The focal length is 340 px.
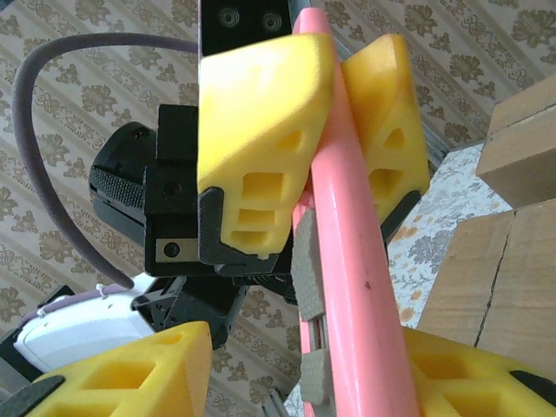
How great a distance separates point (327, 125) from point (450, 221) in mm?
672

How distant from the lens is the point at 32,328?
32.4cm

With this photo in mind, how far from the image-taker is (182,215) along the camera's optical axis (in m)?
0.132

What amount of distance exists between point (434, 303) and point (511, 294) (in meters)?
0.073

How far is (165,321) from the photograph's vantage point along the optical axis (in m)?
0.239

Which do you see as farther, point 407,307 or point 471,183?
point 471,183

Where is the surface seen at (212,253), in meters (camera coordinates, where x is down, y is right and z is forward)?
(0.013, -0.020, 0.102)

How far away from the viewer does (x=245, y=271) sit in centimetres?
11.5

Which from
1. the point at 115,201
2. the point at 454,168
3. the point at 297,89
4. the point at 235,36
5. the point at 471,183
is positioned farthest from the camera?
the point at 454,168

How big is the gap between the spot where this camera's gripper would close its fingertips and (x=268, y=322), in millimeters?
727

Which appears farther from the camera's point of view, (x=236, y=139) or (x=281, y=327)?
(x=281, y=327)

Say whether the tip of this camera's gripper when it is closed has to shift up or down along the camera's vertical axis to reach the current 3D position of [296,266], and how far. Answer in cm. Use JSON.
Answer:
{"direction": "up", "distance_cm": 2.3}

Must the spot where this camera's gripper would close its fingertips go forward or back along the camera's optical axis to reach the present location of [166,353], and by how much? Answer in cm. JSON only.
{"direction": "back", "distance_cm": 1.9}

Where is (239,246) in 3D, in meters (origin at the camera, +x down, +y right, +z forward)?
(0.011, -0.012, 0.100)

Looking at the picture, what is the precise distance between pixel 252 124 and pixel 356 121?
24mm

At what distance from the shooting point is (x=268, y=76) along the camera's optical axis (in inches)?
2.68

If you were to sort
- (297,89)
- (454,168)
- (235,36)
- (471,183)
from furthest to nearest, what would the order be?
(454,168), (471,183), (235,36), (297,89)

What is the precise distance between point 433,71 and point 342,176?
804 mm

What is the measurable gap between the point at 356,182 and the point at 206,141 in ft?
0.113

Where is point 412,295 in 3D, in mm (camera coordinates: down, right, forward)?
(157, 236, 606)

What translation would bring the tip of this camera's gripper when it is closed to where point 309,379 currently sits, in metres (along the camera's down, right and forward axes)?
(-0.003, 0.004, -0.028)

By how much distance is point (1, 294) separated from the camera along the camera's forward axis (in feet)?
2.123

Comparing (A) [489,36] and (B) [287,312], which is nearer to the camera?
(A) [489,36]

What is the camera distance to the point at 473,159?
2.427ft

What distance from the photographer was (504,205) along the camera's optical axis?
56.5cm

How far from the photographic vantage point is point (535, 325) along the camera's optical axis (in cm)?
22.1

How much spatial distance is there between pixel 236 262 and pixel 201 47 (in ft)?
0.300
